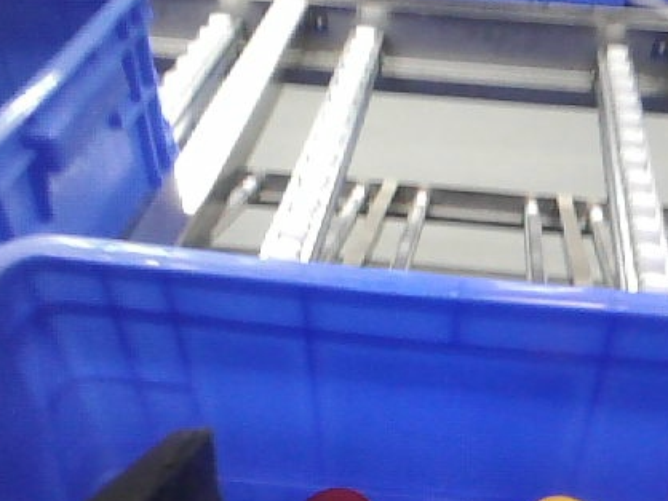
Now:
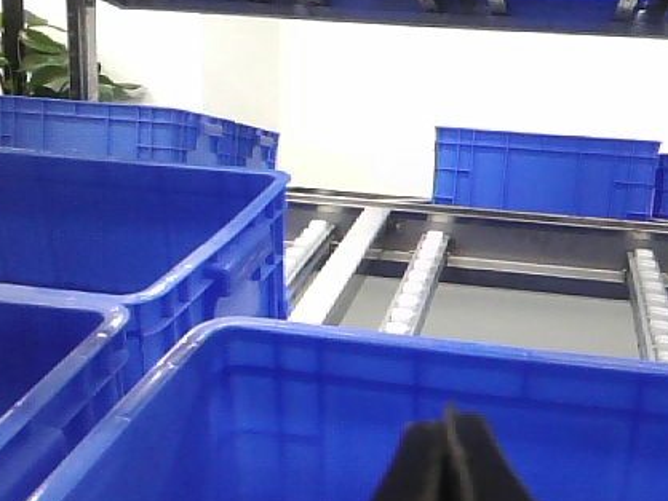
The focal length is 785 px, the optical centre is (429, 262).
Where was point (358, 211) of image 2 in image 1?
[267, 4]
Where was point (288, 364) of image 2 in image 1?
[126, 302]
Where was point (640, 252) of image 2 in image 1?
[612, 52]
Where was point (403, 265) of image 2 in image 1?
[327, 75]
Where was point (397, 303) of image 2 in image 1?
[316, 135]
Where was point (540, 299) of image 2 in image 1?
[493, 110]
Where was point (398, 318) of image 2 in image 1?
[317, 156]
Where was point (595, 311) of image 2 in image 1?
[556, 126]
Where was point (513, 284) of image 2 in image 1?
[462, 92]
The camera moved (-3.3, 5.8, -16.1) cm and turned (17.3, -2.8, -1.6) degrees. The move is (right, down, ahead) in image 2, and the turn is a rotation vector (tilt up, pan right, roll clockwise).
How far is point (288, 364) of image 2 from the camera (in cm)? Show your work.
In image 1: (126, 302)
Lens distortion: small
Corrected for the turn = (126, 302) rotated by (-17.3, 2.8, 1.6) degrees = (148, 539)
Shift in y = 539 - 364 = 175 px
Pixels from centre = 539 - 262 = 277 px
Depth = (focal length * move down - pixels from centre * move ahead) / shift = (785 * 5.8 - 277 * (-16.1)) / 175 = (4553 - (-4459.7)) / 175 = 9012.7 / 175 = 51.5 cm
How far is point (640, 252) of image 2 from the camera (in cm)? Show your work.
In image 1: (612, 52)
Lens distortion: small
Corrected for the turn = (612, 52) rotated by (-17.3, 2.8, 1.6) degrees = (649, 298)
Shift in y = 298 - 252 = 46 px
Pixels from centre = 298 - 262 = 36 px
Depth = (focal length * move down - pixels from centre * move ahead) / shift = (785 * 5.8 - 36 * (-16.1)) / 46 = (4553 - (-579.6)) / 46 = 5132.6 / 46 = 111.6 cm
